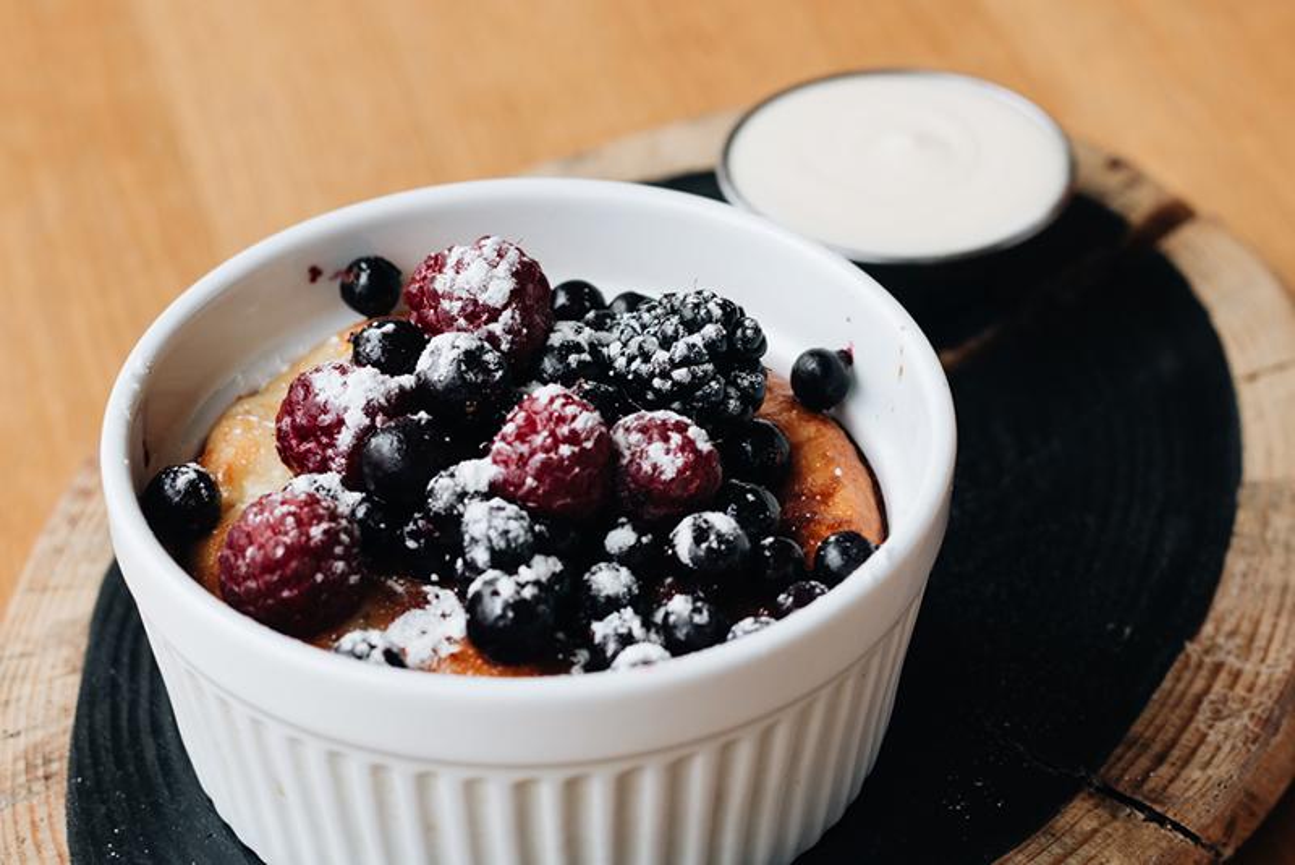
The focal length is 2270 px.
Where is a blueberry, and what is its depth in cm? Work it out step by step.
Location: (463, 376)
Edge pixels: (428, 345), (499, 407)
Size in the image = sqrt((499 - 428)**2 + (407 - 345)**2) = 94 px
Actual size ~ 1.1 cm
Depth = focal length * actual size / size in the image = 2270 * 1.1 / 94 = 26.6 cm
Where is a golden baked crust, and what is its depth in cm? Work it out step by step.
Location: (258, 473)
Edge pixels: (224, 498), (874, 488)
Size in the image = sqrt((874 - 224)**2 + (498 - 488)**2) = 650 px
Actual size ~ 8.3 cm
Depth = focal length * actual size / size in the image = 2270 * 8.3 / 650 = 29.0 cm
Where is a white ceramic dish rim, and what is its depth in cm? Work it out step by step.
Location: (483, 684)
Edge pixels: (101, 457), (942, 496)
Size in the image = sqrt((942 - 101)**2 + (496 - 457)**2) = 842 px
Actual size ~ 9.6 cm
Depth = focal length * actual size / size in the image = 2270 * 9.6 / 842 = 25.9 cm
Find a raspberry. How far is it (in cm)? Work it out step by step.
Location: (292, 562)
Edge pixels: (227, 535), (361, 592)
Size in the image = sqrt((361 - 227)**2 + (592 - 535)**2) = 146 px
Actual size ~ 1.7 cm
Depth = focal length * actual size / size in the image = 2270 * 1.7 / 146 = 26.4 cm
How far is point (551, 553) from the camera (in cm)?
26.3
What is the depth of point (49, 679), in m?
0.309
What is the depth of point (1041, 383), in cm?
36.6
